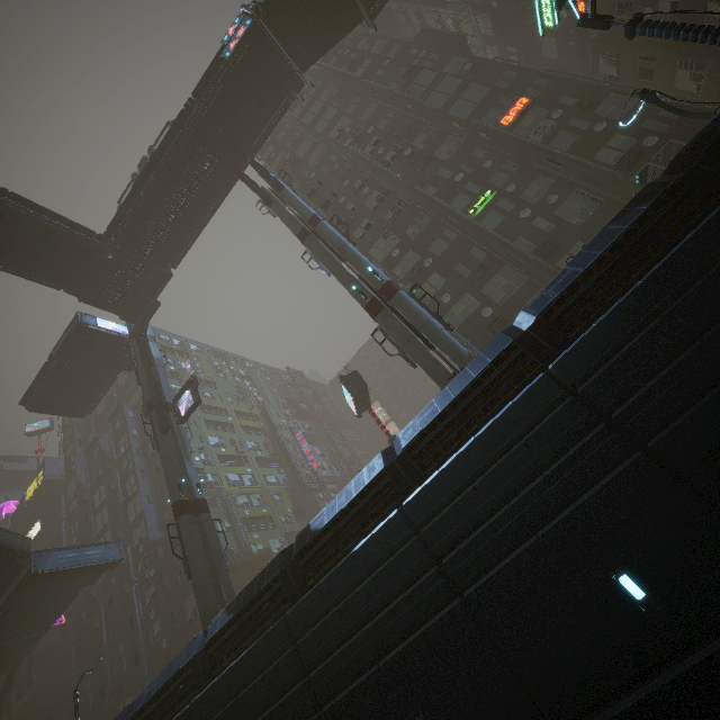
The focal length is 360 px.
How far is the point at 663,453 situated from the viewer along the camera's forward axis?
8.17 m

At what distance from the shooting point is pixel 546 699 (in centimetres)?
832

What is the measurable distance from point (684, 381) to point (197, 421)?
1929 inches

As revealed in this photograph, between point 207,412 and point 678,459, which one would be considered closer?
point 678,459

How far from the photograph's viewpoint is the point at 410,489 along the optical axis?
11.7 meters

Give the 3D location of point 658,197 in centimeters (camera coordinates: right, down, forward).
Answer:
(835, -454, 1006)

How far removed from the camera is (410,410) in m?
75.9

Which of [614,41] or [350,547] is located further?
[614,41]

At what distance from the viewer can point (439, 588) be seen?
1001 cm

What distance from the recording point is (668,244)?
955 centimetres

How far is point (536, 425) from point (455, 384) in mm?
2989

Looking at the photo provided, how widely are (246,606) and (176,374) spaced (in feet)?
148

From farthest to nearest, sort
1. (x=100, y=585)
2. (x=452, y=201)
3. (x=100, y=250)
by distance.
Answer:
(x=100, y=585), (x=100, y=250), (x=452, y=201)

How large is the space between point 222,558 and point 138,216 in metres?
25.7

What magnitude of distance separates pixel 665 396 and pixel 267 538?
135 feet

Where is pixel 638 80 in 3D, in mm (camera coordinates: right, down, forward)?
(21112, -21198, 27297)

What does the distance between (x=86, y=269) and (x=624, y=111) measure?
129 feet

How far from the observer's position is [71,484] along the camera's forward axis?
4709 cm

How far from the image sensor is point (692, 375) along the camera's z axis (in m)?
8.26

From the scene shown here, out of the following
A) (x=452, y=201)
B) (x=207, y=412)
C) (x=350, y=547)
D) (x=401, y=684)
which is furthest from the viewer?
(x=207, y=412)

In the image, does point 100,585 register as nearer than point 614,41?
No

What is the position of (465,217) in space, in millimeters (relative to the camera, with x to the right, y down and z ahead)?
(7022, -9500, 24031)

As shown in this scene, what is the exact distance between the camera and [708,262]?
28.5 ft
